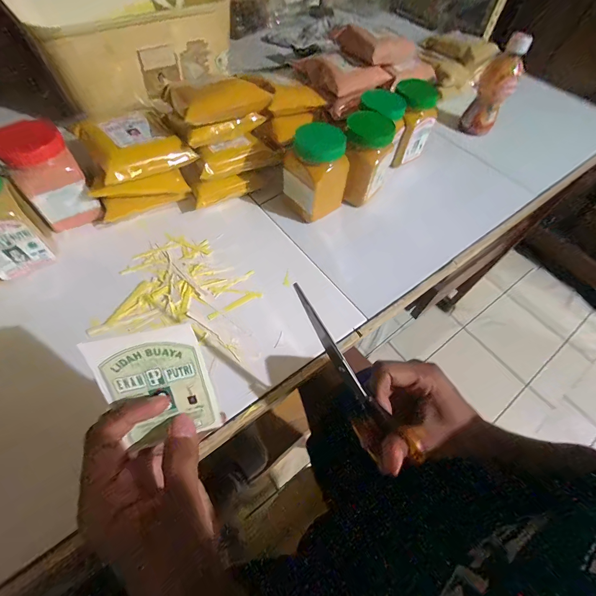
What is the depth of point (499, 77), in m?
0.512
